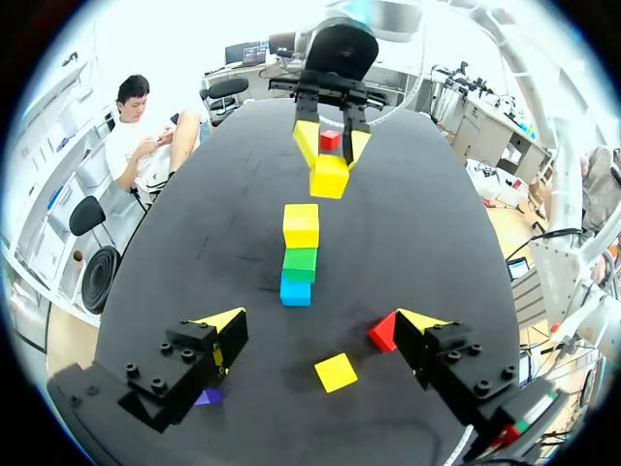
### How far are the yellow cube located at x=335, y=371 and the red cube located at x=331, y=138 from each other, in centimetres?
38.7 centimetres

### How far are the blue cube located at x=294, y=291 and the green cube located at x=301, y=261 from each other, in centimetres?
3.5 centimetres

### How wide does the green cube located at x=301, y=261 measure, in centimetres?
3.1 centimetres

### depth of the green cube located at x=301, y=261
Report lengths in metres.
0.189 metres

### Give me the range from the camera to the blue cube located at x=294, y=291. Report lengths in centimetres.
20.0 centimetres

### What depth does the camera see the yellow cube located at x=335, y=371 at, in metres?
0.159 metres

